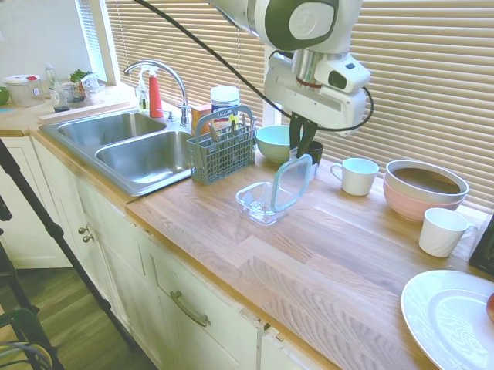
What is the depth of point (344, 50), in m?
0.458
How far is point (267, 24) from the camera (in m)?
0.380
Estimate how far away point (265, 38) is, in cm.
40.4
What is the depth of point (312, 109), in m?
0.530
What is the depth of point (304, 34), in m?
0.391
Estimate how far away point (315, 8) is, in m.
0.375
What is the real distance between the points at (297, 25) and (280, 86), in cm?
18.0
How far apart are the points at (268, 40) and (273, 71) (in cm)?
15.1
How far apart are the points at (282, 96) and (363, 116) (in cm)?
15.3
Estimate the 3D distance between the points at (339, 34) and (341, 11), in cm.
3.1
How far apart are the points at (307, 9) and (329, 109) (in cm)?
17.4
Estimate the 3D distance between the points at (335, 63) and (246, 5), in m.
0.155
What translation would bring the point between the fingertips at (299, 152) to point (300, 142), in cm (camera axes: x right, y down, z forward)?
-0.2, -1.5, -3.0
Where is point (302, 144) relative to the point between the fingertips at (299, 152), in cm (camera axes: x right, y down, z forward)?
0.2, -1.2, -3.2
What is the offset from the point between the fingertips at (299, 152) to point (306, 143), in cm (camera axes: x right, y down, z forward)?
0.8, -1.3, -3.4
